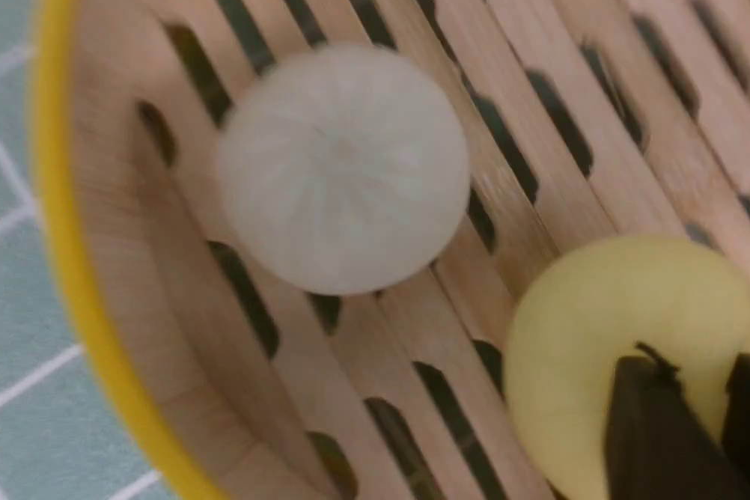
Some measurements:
In the real world, how wide is the white bun at [343, 168]? -> ~5.0 centimetres
What is the Euclidean distance between the yellow bun at [617, 298] and the white bun at [343, 168]? -> ~5.6 centimetres
How far back from the lens is the yellow bun at [617, 298]? -> ~12.4 centimetres
